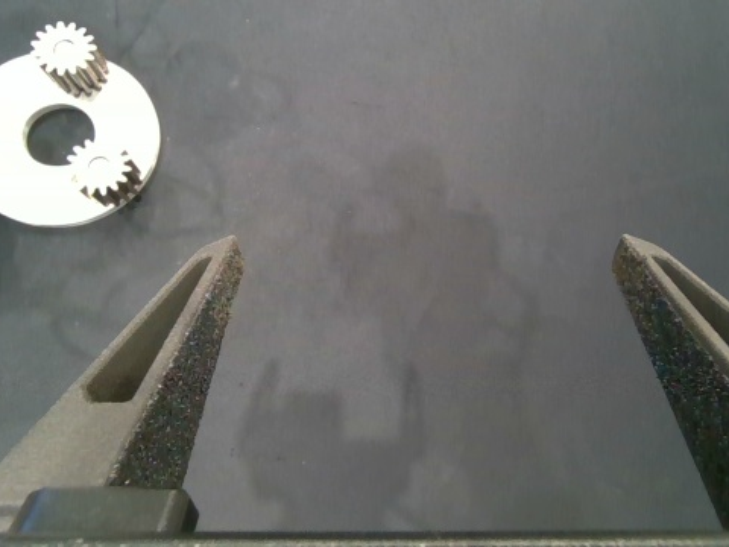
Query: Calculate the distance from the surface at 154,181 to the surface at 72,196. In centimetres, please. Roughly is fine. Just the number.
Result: 6
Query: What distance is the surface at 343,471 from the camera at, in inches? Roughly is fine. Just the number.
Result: 14
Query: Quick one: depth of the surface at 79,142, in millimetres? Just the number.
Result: 377
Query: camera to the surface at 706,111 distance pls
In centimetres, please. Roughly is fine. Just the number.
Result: 44
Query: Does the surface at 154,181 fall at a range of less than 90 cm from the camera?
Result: yes
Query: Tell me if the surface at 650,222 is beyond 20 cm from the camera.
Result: yes
